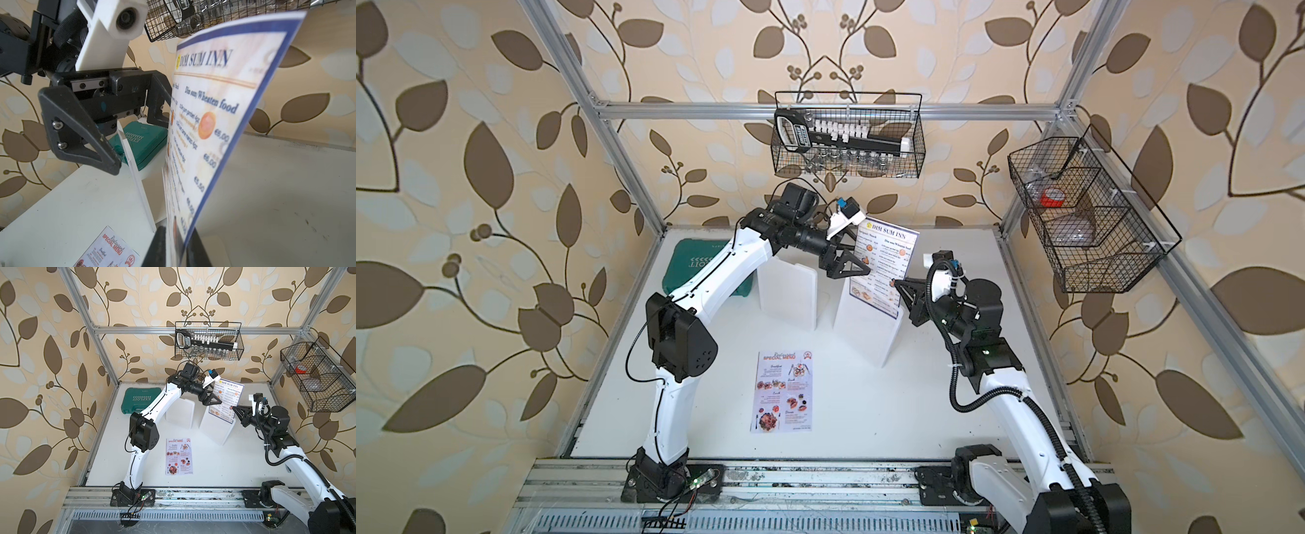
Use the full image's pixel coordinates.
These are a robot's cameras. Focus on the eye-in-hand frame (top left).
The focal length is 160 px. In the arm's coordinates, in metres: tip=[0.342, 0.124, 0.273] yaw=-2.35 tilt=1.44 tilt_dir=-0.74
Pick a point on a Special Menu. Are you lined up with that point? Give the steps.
Special Menu: pixel (102, 261)
Where the gripper would land if lowered vertically: (175, 234)
Error right in the image ≈ -0.267 m
Error up in the image ≈ 0.115 m, after correcting for the viewing angle (in raw pixels, the point is below the landing spot)
Image right, in the arm's axes = (cos(yaw), sin(yaw)) = (cos(-2.35), sin(-2.35)) = (-0.703, -0.711)
Image up, in the arm's axes = (-sin(yaw), cos(yaw)) = (0.711, -0.703)
Move = error right × image right + error up × image up = -0.267 × (-0.703, -0.711) + 0.115 × (0.711, -0.703) = (0.269, 0.109) m
New position = tip + move = (0.342, 0.124) + (0.269, 0.109) = (0.611, 0.233) m
Distance to move = √(0.269² + 0.109²) = 0.290 m
Lined up (within 0.02 m)? 0.290 ≥ 0.02, so no
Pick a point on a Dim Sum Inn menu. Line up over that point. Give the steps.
Dim Sum Inn menu: pixel (215, 126)
Where the gripper would land if lowered vertically: (175, 234)
Error right in the image ≈ 0.034 m
Error up in the image ≈ 0.005 m
Image right, in the arm's axes = (cos(yaw), sin(yaw)) = (cos(-2.35), sin(-2.35)) = (-0.703, -0.711)
Image up, in the arm's axes = (-sin(yaw), cos(yaw)) = (0.711, -0.703)
Move = error right × image right + error up × image up = 0.034 × (-0.703, -0.711) + 0.005 × (0.711, -0.703) = (-0.020, -0.028) m
New position = tip + move = (0.342, 0.124) + (-0.020, -0.028) = (0.322, 0.096) m
Distance to move = √((-0.020)² + (-0.028)²) = 0.034 m
Lined up already (within 0.02 m)? 0.034 ≥ 0.02, so no
